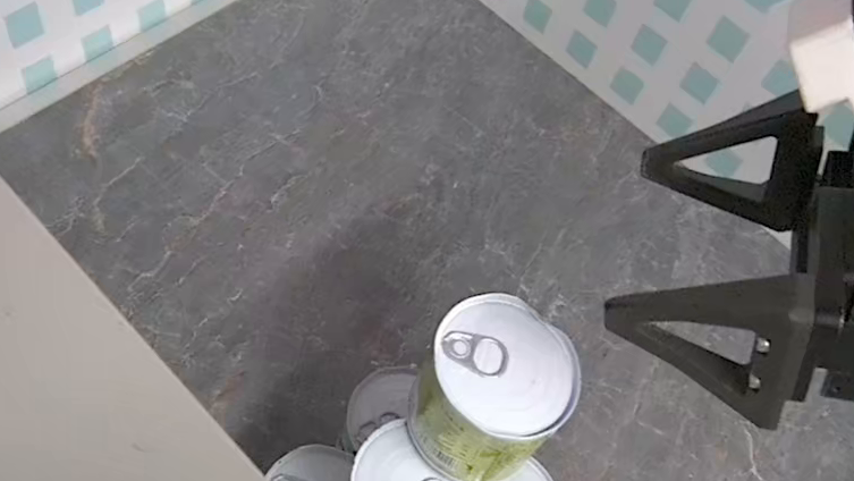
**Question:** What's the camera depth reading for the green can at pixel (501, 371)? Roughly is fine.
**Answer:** 15 inches.

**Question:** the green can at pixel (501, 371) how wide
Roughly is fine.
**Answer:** 4 inches.

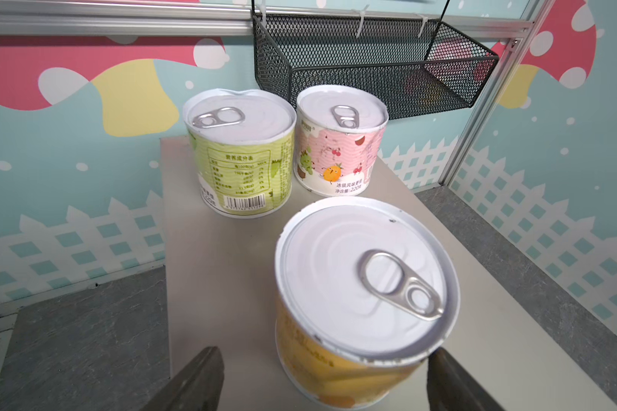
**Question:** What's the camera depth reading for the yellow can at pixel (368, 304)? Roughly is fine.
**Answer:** 4 inches.

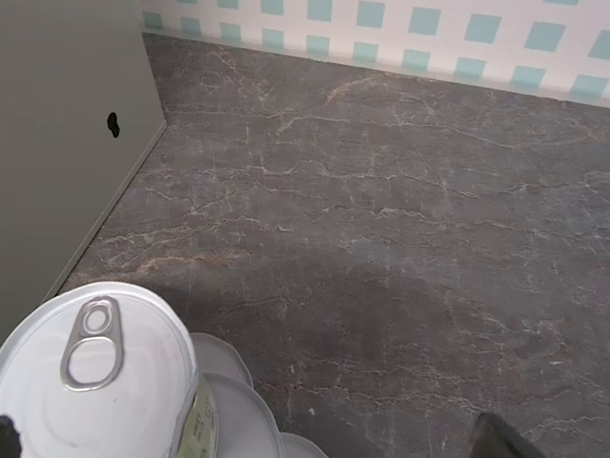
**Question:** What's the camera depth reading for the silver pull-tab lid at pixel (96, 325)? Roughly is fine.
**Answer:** 7 inches.

